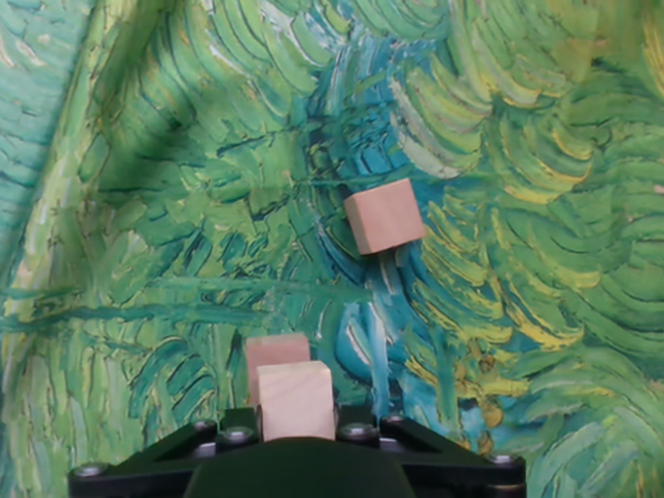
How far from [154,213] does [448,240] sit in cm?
15.6

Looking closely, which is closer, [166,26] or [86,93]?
[86,93]

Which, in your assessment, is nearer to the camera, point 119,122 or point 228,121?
point 119,122

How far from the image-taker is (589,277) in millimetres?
348

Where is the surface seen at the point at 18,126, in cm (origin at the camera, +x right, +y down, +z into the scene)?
(-15.9, -6.2, 31.2)

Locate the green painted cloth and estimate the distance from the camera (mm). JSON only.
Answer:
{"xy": [111, 249], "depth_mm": 314}

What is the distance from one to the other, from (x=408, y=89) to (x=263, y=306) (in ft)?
0.461

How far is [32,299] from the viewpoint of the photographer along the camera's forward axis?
29.1cm

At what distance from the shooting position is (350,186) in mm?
333

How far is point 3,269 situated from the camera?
1.002 ft

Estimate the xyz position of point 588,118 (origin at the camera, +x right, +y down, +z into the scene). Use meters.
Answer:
(0.141, -0.072, 0.351)

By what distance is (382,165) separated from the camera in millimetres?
336

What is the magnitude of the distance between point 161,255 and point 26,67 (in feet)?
0.385

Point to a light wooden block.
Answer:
[296, 400]

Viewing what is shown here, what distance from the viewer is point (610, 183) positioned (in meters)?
0.351

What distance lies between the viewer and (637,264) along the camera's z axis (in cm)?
35.1

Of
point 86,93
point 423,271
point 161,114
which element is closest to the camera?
point 86,93

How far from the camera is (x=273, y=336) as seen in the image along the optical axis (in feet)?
1.036

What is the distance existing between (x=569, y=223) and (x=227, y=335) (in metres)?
0.194
